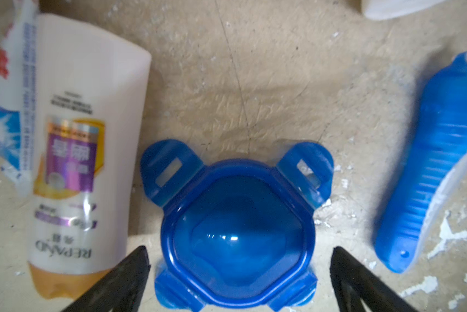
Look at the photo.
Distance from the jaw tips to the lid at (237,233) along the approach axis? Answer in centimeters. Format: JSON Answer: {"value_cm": 1.2}
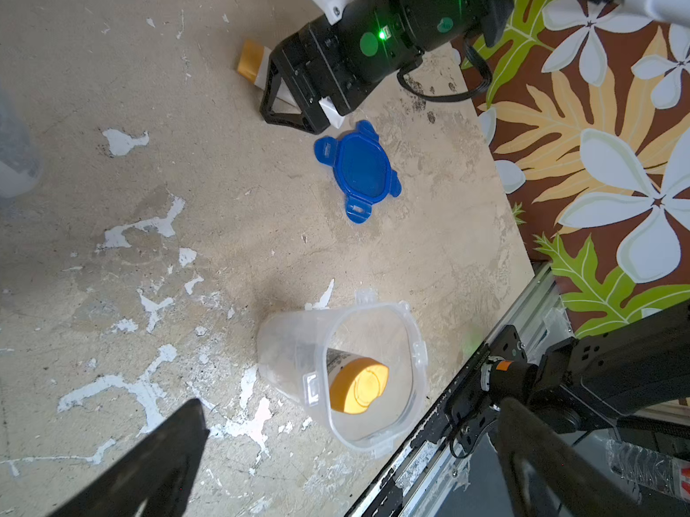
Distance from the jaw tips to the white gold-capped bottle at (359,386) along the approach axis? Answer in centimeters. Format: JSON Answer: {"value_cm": 6.8}
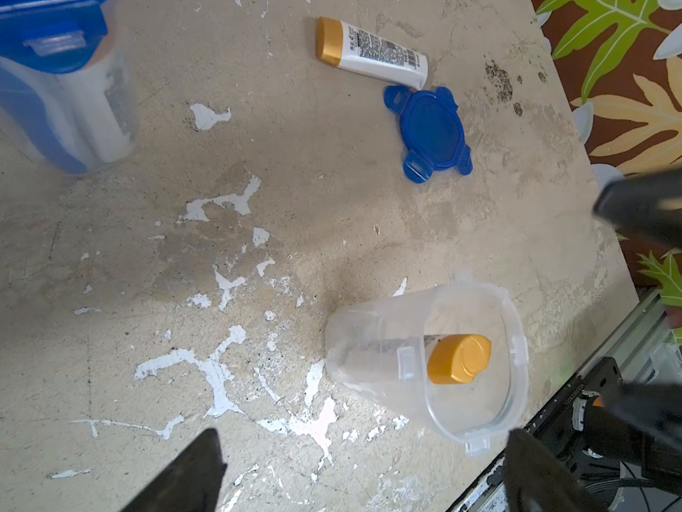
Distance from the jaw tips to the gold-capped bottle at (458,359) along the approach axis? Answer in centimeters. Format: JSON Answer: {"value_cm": 8.6}
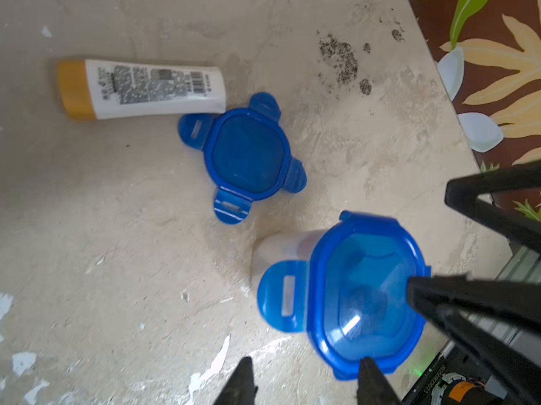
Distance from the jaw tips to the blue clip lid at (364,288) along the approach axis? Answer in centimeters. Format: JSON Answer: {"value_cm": 6.0}
